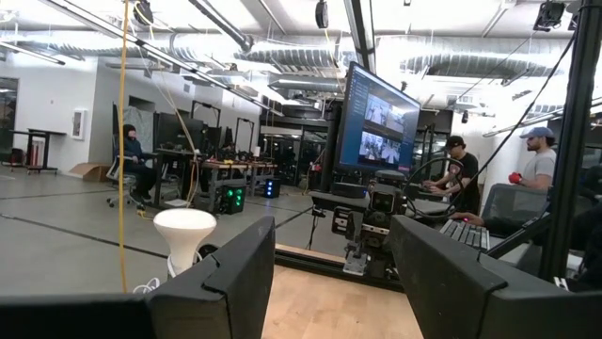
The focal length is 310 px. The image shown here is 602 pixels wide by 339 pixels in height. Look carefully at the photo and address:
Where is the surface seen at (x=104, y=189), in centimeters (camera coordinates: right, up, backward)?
(-339.8, -29.2, -516.8)

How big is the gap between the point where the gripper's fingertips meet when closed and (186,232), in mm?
389

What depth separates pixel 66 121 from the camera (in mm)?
5727

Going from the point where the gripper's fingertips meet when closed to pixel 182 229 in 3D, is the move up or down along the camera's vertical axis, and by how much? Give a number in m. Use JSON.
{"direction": "down", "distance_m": 0.064}

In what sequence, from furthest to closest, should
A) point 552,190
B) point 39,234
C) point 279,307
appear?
point 39,234 > point 552,190 > point 279,307

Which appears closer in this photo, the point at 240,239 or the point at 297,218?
the point at 240,239

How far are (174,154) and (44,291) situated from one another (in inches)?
97.60

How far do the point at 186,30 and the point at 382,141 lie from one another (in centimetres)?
467.8

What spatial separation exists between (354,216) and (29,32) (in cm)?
731.5

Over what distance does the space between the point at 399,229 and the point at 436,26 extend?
15.627 feet

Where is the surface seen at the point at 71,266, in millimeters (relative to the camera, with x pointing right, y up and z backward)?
(-1849, -749, -2396)

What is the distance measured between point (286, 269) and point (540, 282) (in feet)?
2.52

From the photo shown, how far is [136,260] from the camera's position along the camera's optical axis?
2731 millimetres

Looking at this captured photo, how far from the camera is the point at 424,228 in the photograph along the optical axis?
0.297 ft

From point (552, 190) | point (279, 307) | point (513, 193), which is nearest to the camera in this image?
point (279, 307)

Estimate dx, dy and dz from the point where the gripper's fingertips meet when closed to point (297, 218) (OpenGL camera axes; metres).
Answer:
(-0.100, -0.698, -4.628)

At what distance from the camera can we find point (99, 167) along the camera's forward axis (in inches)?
216.03

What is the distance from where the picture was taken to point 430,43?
4181mm

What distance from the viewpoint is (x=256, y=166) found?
5.65 meters

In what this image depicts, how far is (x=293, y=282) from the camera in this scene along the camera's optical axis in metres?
0.71

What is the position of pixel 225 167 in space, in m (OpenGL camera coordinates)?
(-1.214, 0.086, -4.729)

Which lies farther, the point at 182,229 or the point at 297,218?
the point at 297,218

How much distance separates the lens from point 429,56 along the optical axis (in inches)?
165.13

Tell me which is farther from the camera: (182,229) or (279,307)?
(279,307)

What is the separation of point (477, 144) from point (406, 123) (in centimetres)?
483.7

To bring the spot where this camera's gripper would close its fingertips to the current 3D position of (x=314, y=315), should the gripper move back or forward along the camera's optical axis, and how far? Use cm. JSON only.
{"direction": "forward", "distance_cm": 46.5}

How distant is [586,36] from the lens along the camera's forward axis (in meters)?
0.62
